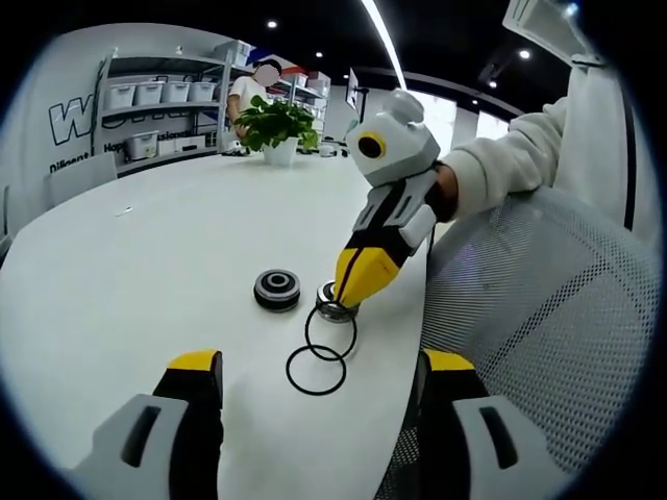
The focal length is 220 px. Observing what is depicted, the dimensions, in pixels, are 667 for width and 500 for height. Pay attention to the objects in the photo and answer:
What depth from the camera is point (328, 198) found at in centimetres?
51.3

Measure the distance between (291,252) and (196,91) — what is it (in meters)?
2.438

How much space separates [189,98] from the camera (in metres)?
1.521

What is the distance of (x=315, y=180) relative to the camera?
26.34 inches

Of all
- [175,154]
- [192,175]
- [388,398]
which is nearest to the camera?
[388,398]

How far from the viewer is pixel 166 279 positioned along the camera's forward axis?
196mm

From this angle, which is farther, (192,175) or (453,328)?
(192,175)

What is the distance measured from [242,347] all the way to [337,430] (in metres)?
0.095

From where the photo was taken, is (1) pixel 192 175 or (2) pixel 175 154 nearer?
(1) pixel 192 175

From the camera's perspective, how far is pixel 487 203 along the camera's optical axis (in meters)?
0.224

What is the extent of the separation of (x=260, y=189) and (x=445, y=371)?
0.540 m

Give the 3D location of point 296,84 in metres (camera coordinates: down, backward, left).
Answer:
(-2.849, -2.886, 0.550)

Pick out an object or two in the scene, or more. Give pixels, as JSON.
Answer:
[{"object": "held ring", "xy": [307, 334]}, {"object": "bare wheel", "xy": [329, 306]}, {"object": "rubber ring", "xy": [329, 336]}, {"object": "loose ring", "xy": [289, 373]}]

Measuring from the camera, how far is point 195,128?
2.094m

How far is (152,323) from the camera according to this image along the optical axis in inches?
5.71

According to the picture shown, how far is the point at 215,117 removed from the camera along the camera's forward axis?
87.55 inches

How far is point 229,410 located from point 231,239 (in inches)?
9.21

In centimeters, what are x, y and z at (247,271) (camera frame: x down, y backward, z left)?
(2.0, -23.6, 9.2)
